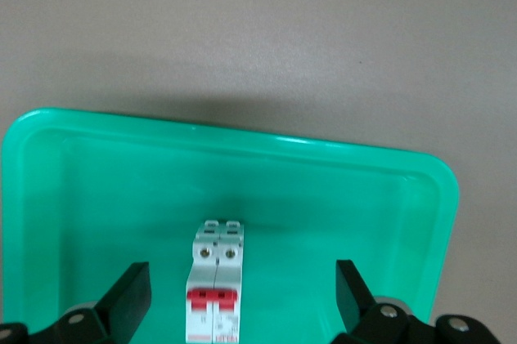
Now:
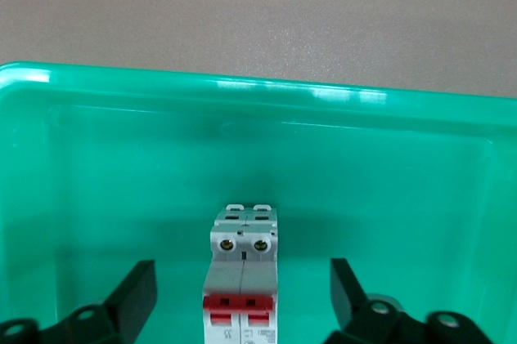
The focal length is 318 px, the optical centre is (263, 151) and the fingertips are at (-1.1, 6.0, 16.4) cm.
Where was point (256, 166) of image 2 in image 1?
[229, 190]
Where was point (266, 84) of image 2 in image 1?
[241, 135]
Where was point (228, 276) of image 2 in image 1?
[205, 275]
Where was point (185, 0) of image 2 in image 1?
[179, 62]
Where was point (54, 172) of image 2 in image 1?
[65, 189]
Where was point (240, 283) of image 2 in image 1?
[214, 280]
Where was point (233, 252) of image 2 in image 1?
[209, 258]
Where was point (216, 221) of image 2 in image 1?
[197, 234]
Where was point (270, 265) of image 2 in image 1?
[236, 268]
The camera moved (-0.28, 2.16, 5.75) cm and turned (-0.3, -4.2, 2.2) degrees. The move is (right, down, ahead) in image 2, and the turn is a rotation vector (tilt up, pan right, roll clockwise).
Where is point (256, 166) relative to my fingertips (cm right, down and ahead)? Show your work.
Match in image 1: (229, 190)
Lens distortion: small
Without the rotation = (229, 190) rotated by (0.3, 4.2, -2.2) degrees = (254, 189)
Shift in y = 189 - 166 = 23 px
Pixels from centre = 189 - 151 = 38 px
Depth = (focal length * move down - pixels from centre * move ahead) / shift = (318 * 2.16 - 38 * 5.75) / 23 = (686.88 - 218.5) / 23 = 468.38 / 23 = 20.4 cm
Right of the camera = (x - centre x) * depth / focal length = (256 - 263) * 20.4 / 318 = -0.4 cm
Down from the camera = (y - centre y) * depth / focal length = (166 - 151) * 20.4 / 318 = 1.0 cm
Offset = (right, down, depth) - fingertips = (-0.4, 1.0, 20.4) - (-1.1, 6.0, 16.4) = (0.7, -5.0, 4.0) cm
Would the fingertips close on that exact spot? no
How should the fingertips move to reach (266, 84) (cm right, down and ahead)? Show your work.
Match in image 1: (241, 135)
Lens distortion: small
Without the rotation = (241, 135) rotated by (0.3, 4.2, -2.2) degrees = (264, 134)
Shift in y = 134 - 84 = 50 px
Pixels from centre = 134 - 151 = -17 px
Depth = (focal length * move down - pixels from centre * move ahead) / shift = (318 * 2.16 - (-17) * 5.75) / 50 = (686.88 - (-97.75)) / 50 = 784.63 / 50 = 15.7 cm
Right of the camera = (x - centre x) * depth / focal length = (266 - 263) * 15.7 / 318 = 0.1 cm
Down from the camera = (y - centre y) * depth / focal length = (84 - 151) * 15.7 / 318 = -3.3 cm
Offset = (right, down, depth) - fingertips = (0.1, -3.3, 15.7) - (-1.1, 6.0, 16.4) = (1.2, -9.3, -0.7) cm
Would the fingertips close on that exact spot? no
